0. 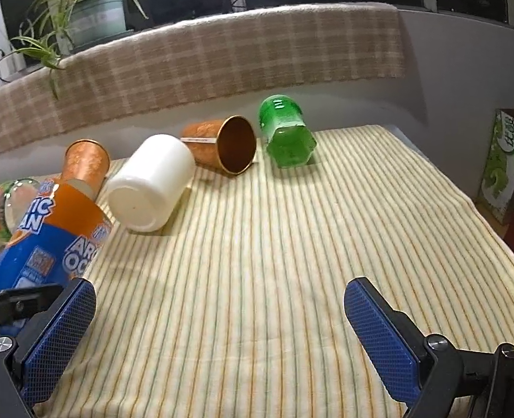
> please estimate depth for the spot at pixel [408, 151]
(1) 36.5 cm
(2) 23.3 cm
1
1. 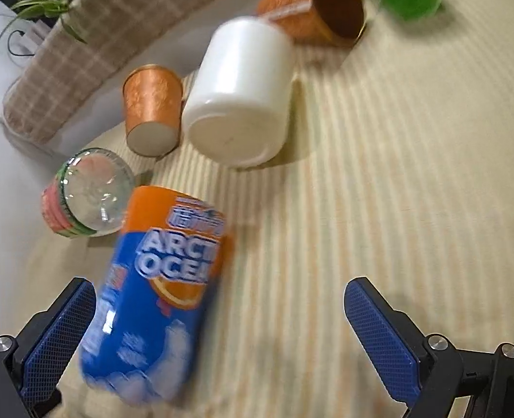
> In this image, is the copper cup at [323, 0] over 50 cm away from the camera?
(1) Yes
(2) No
2
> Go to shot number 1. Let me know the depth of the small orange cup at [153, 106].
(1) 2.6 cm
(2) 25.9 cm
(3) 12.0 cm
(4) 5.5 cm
2
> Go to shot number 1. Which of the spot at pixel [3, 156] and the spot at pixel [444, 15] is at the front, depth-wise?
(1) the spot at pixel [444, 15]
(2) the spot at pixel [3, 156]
1
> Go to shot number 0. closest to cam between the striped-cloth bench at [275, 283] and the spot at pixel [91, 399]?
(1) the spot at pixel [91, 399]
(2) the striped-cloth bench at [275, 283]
1
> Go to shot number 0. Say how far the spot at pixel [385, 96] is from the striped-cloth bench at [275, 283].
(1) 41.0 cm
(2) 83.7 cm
1
